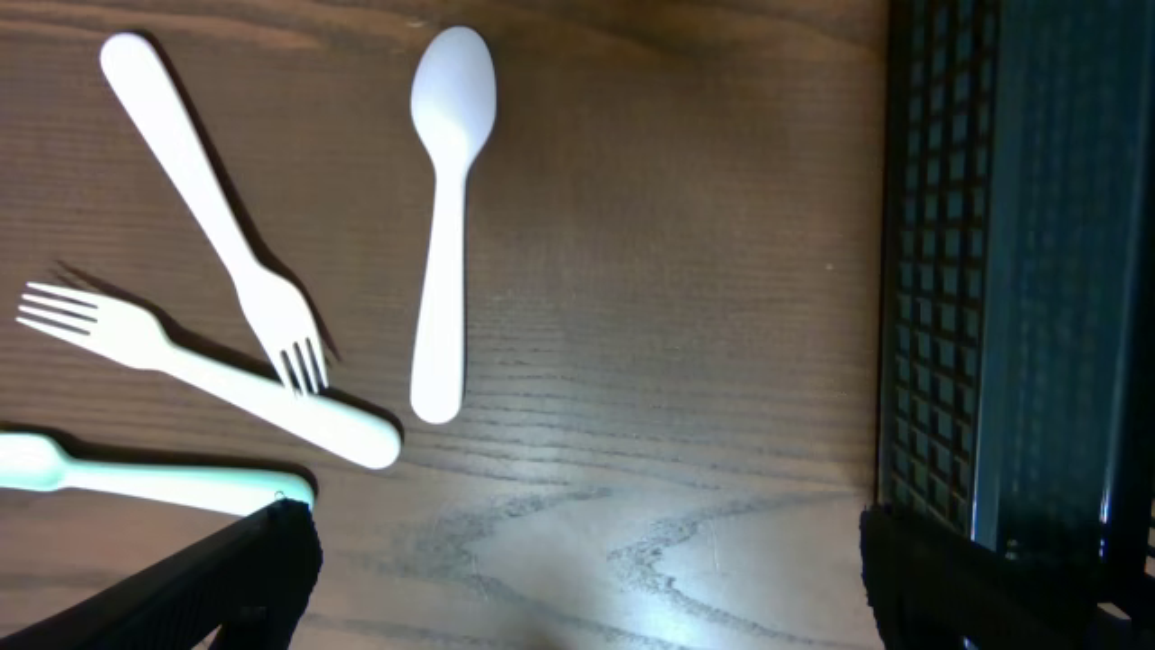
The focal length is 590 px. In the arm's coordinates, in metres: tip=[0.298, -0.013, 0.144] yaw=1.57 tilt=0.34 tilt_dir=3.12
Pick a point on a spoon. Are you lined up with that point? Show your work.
Spoon: at (455, 83)
Where the gripper would land: (577, 364)
Offset right in the picture ≈ -0.048 m
Offset up in the picture ≈ 0.112 m
Picture right, in the arm's axes = (cos(yaw), sin(yaw)) = (cos(1.57), sin(1.57)) = (0.001, 1.000)
Picture up, in the arm's axes = (-sin(yaw), cos(yaw)) = (-1.000, 0.001)
Move = offset right * picture right + offset up * picture up = -0.048 * (0.001, 1.000) + 0.112 * (-1.000, 0.001) = (-0.112, -0.048) m
Target = tip + move = (0.298, -0.013) + (-0.112, -0.048) = (0.186, -0.061) m
Length of the move = sqrt((-0.112)^2 + (-0.048)^2) = 0.122 m
Lined up (within 0.02 m)? 0.122 >= 0.02, so no
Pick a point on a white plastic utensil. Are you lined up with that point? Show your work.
White plastic utensil: at (275, 306)
Where the gripper would land: (577, 364)
Offset right in the picture ≈ -0.125 m
Offset up in the picture ≈ 0.024 m
Picture right, in the arm's axes = (cos(yaw), sin(yaw)) = (cos(1.57), sin(1.57)) = (0.001, 1.000)
Picture up, in the arm's axes = (-sin(yaw), cos(yaw)) = (-1.000, 0.001)
Move = offset right * picture right + offset up * picture up = -0.125 * (0.001, 1.000) + 0.024 * (-1.000, 0.001) = (-0.024, -0.125) m
Target = tip + move = (0.298, -0.013) + (-0.024, -0.125) = (0.274, -0.138) m
Length of the move = sqrt((-0.024)^2 + (-0.125)^2) = 0.127 m
Lined up (within 0.02 m)? 0.127 >= 0.02, so no
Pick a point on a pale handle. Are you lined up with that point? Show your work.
Pale handle: at (138, 78)
Where the gripper would land: (577, 364)
Offset right in the picture ≈ -0.174 m
Offset up in the picture ≈ 0.115 m
Picture right, in the arm's axes = (cos(yaw), sin(yaw)) = (cos(1.57), sin(1.57)) = (0.001, 1.000)
Picture up, in the arm's axes = (-sin(yaw), cos(yaw)) = (-1.000, 0.001)
Move = offset right * picture right + offset up * picture up = -0.174 * (0.001, 1.000) + 0.115 * (-1.000, 0.001) = (-0.115, -0.174) m
Target = tip + move = (0.298, -0.013) + (-0.115, -0.174) = (0.183, -0.187) m
Length of the move = sqrt((-0.115)^2 + (-0.174)^2) = 0.209 m
Lined up (within 0.02 m)? 0.209 >= 0.02, so no
